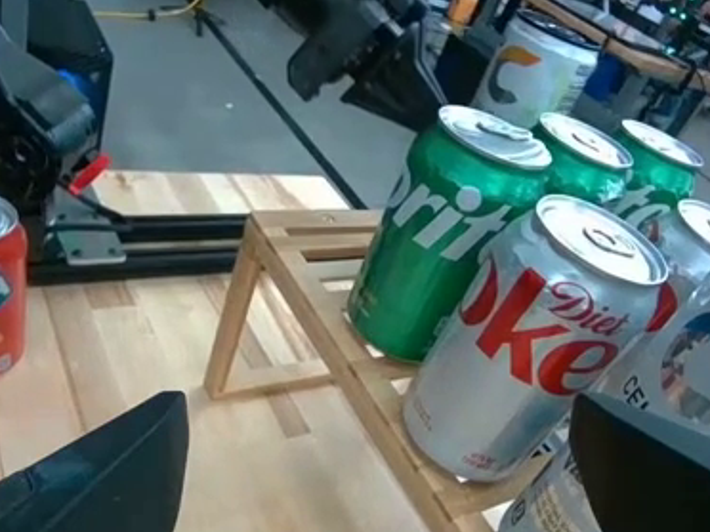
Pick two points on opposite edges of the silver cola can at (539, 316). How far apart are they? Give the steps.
True span ≈ 12.7 cm
Edge pixels: (420, 447), (625, 223)
Span in the image = √((625 − 420)² + (447 − 223)²) = 304 px
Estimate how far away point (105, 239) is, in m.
0.548
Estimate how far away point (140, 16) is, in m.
3.306
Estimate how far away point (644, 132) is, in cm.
37.4
